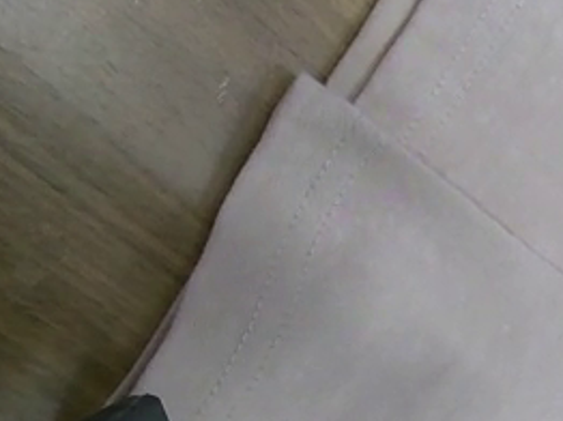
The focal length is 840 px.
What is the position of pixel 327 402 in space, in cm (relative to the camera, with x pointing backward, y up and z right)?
(-19.4, -4.5, 1.1)

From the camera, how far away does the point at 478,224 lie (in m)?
0.202

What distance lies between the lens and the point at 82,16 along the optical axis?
0.548 ft

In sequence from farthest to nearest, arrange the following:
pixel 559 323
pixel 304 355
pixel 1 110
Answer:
pixel 559 323
pixel 304 355
pixel 1 110

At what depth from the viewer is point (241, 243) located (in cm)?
18.2

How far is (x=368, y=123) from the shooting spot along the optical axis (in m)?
0.189

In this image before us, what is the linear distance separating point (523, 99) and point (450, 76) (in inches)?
0.85

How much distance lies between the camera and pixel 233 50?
177mm

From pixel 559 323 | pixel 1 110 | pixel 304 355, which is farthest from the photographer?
pixel 559 323

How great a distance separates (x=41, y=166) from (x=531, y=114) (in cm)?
11.2

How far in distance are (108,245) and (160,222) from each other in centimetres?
1.1

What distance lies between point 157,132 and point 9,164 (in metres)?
0.028

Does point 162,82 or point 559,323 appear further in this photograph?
point 559,323

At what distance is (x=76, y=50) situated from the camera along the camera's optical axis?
16.7 centimetres

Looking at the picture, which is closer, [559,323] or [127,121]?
[127,121]

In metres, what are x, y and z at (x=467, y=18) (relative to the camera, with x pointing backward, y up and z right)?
(-0.194, 0.044, 0.043)

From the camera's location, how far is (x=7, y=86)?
164 mm

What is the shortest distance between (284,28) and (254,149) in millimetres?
25

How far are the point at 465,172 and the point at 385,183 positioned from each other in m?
0.022

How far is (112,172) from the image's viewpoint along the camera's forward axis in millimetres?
172

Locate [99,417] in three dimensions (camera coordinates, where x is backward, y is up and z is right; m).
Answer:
(-0.134, -0.032, -0.028)

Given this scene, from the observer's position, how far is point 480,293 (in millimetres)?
205
